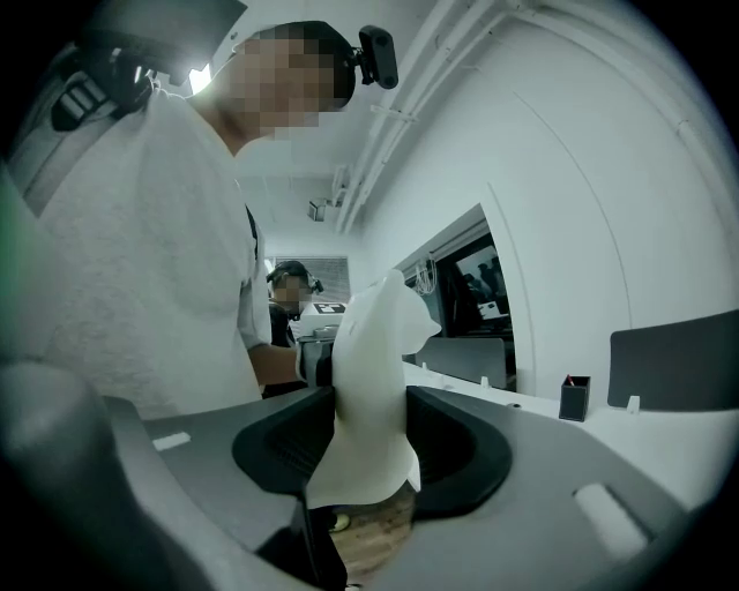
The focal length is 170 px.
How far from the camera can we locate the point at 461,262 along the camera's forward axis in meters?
1.365

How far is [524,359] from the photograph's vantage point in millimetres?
651

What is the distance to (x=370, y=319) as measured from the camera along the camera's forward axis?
0.096 metres

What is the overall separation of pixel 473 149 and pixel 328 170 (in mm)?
1773

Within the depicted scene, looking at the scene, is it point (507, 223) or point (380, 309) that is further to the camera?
point (507, 223)

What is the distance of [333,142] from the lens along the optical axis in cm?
154.7

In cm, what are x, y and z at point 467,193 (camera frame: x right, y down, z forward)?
(60.0, -63.8, 91.1)

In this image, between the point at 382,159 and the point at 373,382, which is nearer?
the point at 373,382

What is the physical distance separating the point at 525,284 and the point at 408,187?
1.321 metres

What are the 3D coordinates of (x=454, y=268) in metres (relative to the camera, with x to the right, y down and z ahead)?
(0.740, -0.243, 1.442)

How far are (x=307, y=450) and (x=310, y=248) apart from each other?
2507 millimetres

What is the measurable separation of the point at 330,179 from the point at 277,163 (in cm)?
80.1

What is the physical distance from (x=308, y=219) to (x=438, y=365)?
245.3 cm

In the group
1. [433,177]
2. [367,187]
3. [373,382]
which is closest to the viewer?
[373,382]

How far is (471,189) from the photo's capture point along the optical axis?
0.876 meters

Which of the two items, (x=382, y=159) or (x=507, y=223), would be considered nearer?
(x=507, y=223)

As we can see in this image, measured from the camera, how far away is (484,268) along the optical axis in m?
1.178

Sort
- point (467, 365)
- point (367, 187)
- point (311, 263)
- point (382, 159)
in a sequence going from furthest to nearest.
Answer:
point (311, 263) > point (367, 187) > point (382, 159) > point (467, 365)

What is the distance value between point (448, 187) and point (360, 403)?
1368 mm

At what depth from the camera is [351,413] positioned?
0.086 metres

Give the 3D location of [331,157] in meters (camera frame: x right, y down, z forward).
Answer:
(-0.463, -1.665, 1.749)

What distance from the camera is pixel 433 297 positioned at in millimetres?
1543

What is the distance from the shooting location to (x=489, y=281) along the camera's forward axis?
1.155 metres
